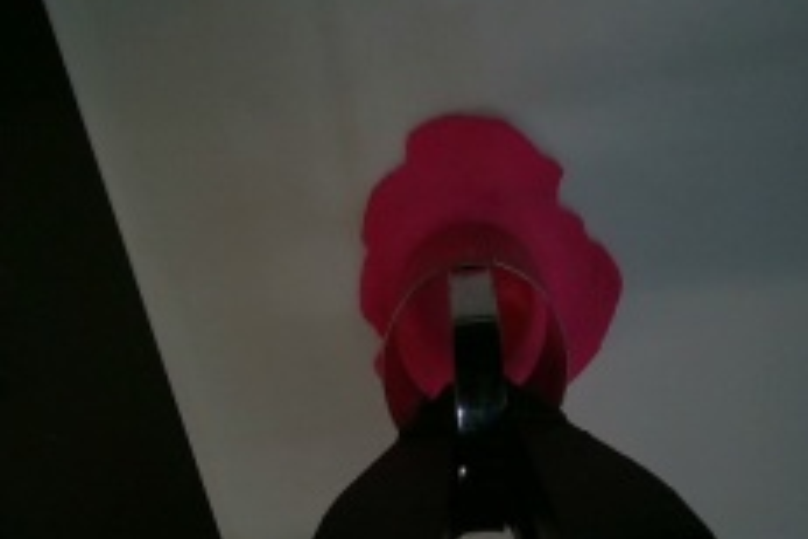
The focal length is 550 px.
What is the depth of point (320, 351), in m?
0.219
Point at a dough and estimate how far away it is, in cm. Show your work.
Location: (526, 232)
Opposite edges: (360, 280), (599, 242)
Size in pixels = √((599 − 360)² + (280 − 242)²) = 242 px
Real size ≈ 9.1 cm
Distance = focal length × real size / size in pixels = 550 × 9.1 / 242 = 20.7 cm
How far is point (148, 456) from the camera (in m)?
0.233
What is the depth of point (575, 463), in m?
0.096
